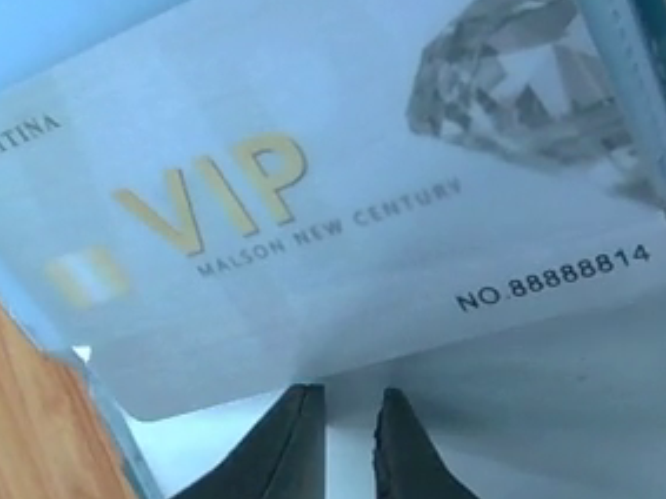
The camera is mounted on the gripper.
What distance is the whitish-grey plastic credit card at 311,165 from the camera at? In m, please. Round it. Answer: ~0.12 m
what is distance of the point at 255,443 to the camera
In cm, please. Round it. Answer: ~12 cm
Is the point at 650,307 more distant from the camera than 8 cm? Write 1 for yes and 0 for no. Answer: 1
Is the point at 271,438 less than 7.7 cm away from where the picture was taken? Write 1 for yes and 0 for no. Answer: 0
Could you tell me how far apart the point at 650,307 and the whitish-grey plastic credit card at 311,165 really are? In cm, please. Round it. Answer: ~5 cm
